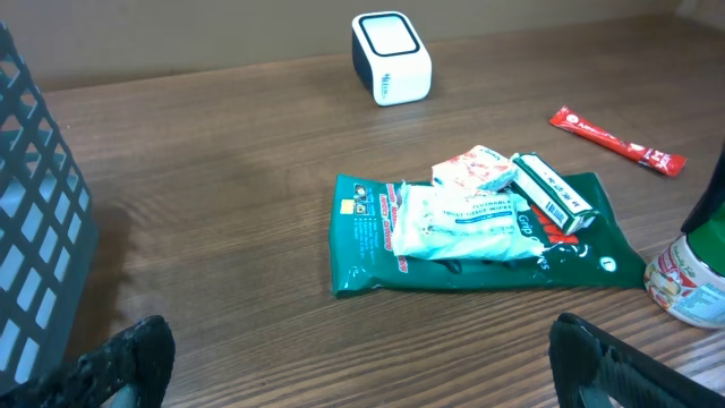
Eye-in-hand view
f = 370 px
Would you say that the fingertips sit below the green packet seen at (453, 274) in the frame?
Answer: yes
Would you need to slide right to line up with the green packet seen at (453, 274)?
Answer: yes
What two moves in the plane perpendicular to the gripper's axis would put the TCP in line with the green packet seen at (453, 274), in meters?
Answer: 0.077 m to the right, then 0.120 m down
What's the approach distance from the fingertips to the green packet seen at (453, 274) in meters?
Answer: around 0.186 m
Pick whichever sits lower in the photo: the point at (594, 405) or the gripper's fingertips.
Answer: the point at (594, 405)
